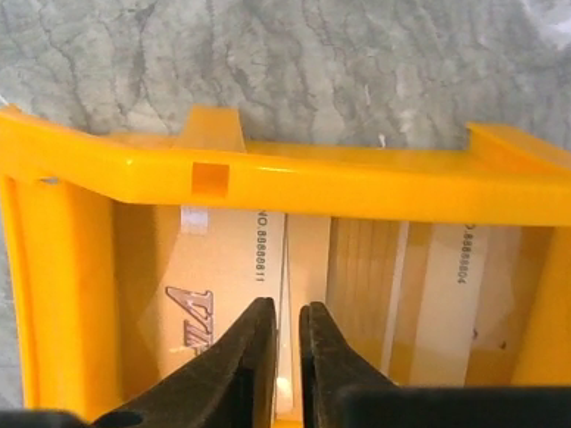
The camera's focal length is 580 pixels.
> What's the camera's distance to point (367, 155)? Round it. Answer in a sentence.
From the viewpoint of this photo, point (367, 155) is 18cm away.
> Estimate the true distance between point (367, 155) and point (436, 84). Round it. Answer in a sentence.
The direct distance between point (367, 155) and point (436, 84) works out to 3cm.
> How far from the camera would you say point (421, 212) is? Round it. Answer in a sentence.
Measured from the camera, point (421, 212) is 12cm away.
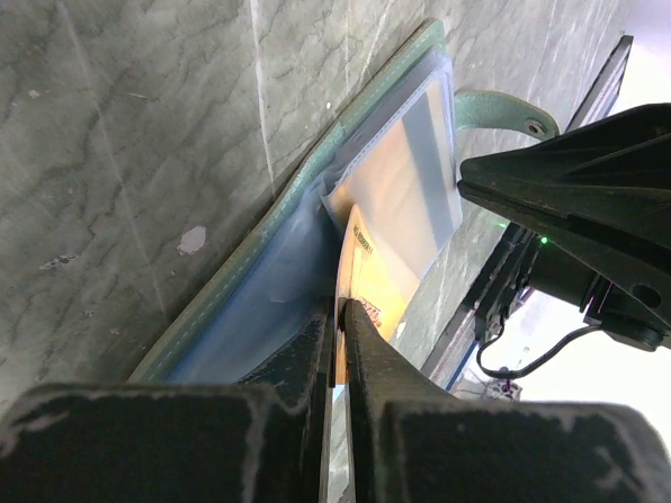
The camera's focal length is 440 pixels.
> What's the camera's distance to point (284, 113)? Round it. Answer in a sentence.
From the viewpoint of this photo, point (284, 113) is 12cm away.
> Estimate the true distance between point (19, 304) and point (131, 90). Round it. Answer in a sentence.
The direct distance between point (19, 304) and point (131, 90) works out to 4cm.
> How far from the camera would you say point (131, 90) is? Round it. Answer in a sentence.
Measured from the camera, point (131, 90) is 8cm away.
